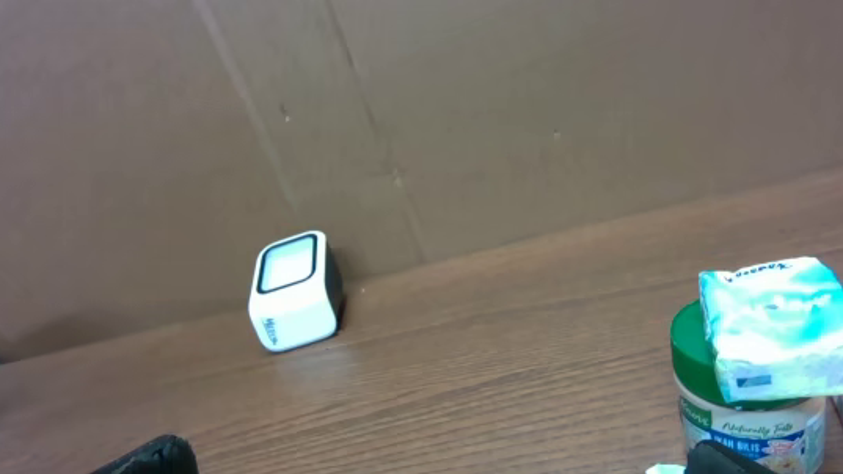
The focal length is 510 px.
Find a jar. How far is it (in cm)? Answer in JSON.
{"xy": [770, 430], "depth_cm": 21.7}
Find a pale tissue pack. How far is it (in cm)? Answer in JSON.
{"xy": [787, 328], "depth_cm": 19.9}
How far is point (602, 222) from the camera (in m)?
0.595
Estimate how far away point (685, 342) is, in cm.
24.0
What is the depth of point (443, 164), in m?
0.594
